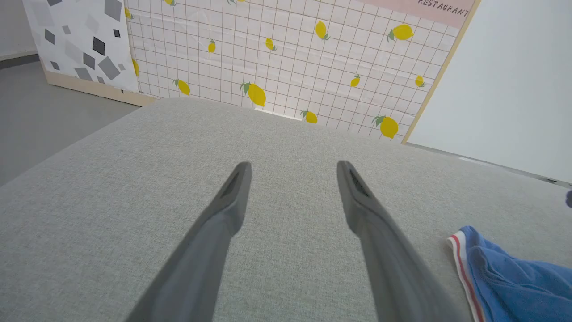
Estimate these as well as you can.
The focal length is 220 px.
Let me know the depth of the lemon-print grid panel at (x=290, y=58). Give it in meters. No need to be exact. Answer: approximately 0.86 m
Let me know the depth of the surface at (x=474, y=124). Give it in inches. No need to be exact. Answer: approximately 41 in
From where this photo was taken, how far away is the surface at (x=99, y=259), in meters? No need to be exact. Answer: approximately 0.17 m
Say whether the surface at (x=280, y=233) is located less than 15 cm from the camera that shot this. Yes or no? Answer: no
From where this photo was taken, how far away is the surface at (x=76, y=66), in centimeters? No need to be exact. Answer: approximately 103 cm
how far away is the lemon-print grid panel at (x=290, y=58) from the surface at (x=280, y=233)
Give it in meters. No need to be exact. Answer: approximately 0.79 m
